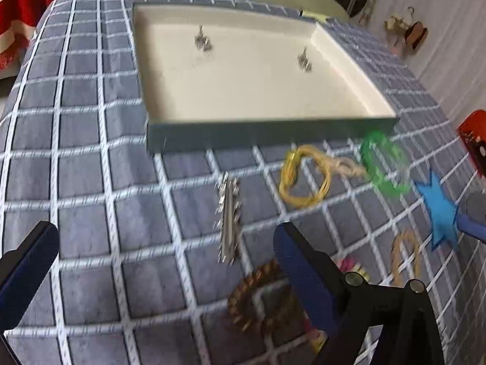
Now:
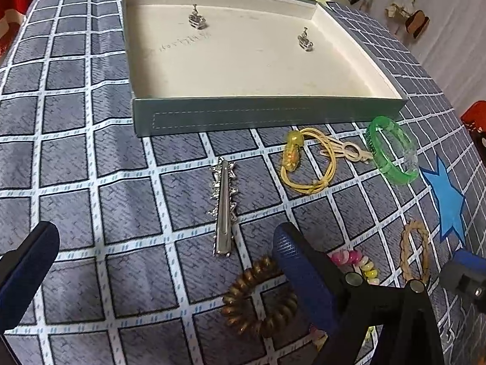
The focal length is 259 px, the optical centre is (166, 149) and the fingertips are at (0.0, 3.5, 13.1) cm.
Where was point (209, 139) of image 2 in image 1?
[215, 156]
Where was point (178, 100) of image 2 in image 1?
[188, 123]
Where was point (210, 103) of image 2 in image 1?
[216, 124]
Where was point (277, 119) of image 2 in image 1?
[277, 138]
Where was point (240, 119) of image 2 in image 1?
[243, 138]
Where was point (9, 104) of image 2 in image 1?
[25, 120]
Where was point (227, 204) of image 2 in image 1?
[231, 216]
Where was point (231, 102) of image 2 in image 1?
[235, 123]
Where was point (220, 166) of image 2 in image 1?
[225, 181]
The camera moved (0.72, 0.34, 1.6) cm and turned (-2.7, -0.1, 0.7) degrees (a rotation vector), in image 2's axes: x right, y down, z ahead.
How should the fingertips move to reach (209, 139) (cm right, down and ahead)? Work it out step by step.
Match in image 1: (215, 156)
Lens distortion: small
With the camera's turn undone = (215, 156) rotated by (2.7, 0.1, -0.7) degrees = (215, 143)
Parallax in x = 215 - 209 = 6 px, too small to triangulate
Depth by eye ~ 17.7 cm
Right of the camera = (x - centre x) * depth / focal length = (209 - 166) * 17.7 / 259 = 2.9 cm
Down from the camera = (y - centre y) * depth / focal length = (139 - 149) * 17.7 / 259 = -0.7 cm
From the fingertips = (right, down, depth) - fingertips = (2.9, -0.7, 17.7) - (0.0, 3.5, 13.1) = (2.9, -4.2, 4.6) cm
Between the fingers? no
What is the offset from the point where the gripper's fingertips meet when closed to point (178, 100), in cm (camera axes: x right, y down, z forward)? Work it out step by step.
Match in image 1: (188, 123)
Lens distortion: small
With the camera's turn undone = (188, 123) rotated by (2.7, 0.1, -0.7) degrees = (188, 110)
Parallax in x = 188 - 178 = 10 px
Pixels from centre = 188 - 166 = 22 px
Depth = (focal length * move right - pixels from centre * move ahead) / parallax = (259 * 0.72 - 22 * 1.6) / 10 = (186.48 - 35.2) / 10 = 151.28 / 10 = 15.1 cm
Right of the camera = (x - centre x) * depth / focal length = (178 - 166) * 15.1 / 259 = 0.7 cm
Down from the camera = (y - centre y) * depth / focal length = (100 - 149) * 15.1 / 259 = -2.9 cm
From the fingertips = (right, down, depth) - fingertips = (0.7, -2.9, 15.1) - (0.0, 3.5, 13.1) = (0.7, -6.4, 2.0) cm
Between the fingers? no
